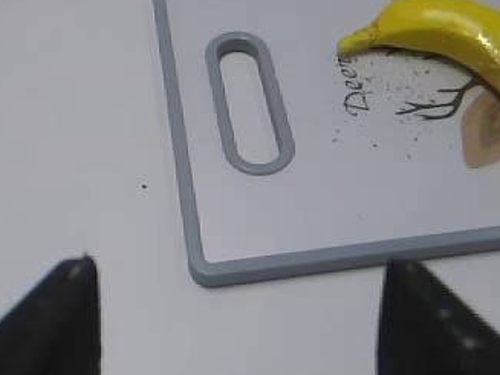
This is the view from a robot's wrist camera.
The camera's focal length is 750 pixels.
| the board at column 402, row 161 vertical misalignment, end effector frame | 3.8 in down |
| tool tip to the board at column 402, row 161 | 12.2 in |
